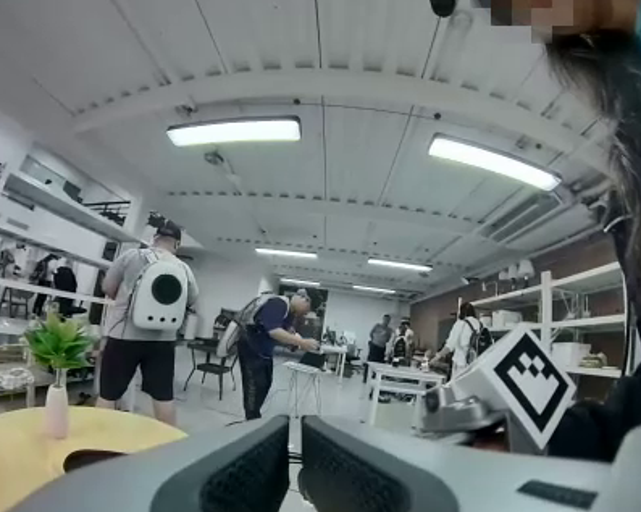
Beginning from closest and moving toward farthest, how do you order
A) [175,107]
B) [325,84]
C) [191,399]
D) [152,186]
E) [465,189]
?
[325,84] < [175,107] < [191,399] < [465,189] < [152,186]

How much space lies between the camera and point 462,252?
14.395 feet

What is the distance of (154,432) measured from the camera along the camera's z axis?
0.469 meters

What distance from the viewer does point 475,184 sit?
2.633 meters

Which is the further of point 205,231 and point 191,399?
point 205,231

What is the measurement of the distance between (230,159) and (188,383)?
3024mm

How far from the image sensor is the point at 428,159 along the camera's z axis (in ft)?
7.945

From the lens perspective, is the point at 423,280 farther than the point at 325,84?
Yes

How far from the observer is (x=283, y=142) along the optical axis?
8.069 feet

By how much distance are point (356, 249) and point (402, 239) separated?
3.418ft

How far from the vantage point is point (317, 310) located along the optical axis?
5015mm

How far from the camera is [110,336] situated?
1.160 meters

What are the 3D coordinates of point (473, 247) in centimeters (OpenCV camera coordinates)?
(272.2, -21.2, 408.6)

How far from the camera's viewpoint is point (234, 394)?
281.6cm

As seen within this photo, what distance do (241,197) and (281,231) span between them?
122.9cm

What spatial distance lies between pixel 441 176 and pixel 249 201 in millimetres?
2593

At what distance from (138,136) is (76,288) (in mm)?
3257

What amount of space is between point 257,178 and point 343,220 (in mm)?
1500

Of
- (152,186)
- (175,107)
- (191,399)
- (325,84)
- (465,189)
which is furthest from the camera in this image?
(152,186)

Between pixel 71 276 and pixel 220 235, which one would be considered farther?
pixel 220 235

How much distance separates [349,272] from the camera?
16.245 ft

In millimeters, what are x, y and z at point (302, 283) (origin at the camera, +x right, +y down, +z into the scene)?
(-365, 567, 5039)

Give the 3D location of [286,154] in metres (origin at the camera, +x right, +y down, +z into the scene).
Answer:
(-0.353, -1.127, 2.635)
